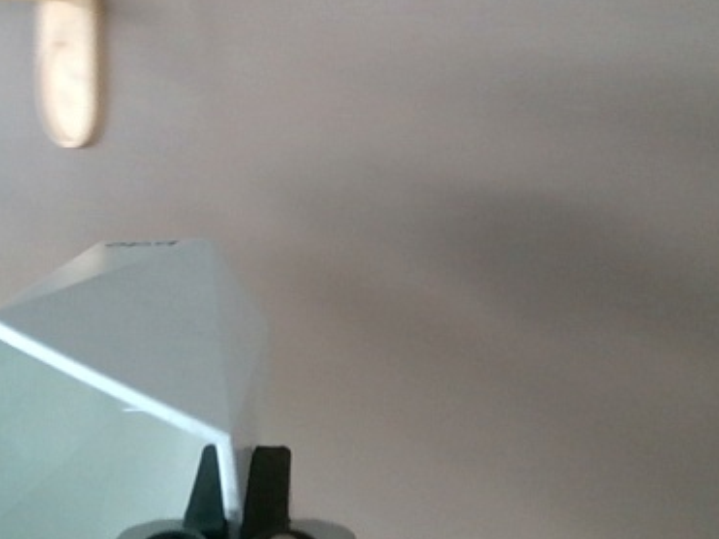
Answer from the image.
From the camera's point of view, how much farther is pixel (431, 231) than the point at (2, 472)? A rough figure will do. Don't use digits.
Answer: three hundred sixty-six millimetres
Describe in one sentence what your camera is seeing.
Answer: Two dark gripper fingers are at the edge of a pale, angular, open container on a plain greyish-brown surface, with the rounded end of a light wooden-looking object at the top left.
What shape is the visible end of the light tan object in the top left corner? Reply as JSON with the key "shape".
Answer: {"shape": "rounded"}
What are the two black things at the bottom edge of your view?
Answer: They look like the fingers of my gripper.
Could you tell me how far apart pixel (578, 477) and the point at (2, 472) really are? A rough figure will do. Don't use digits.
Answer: four hundred millimetres
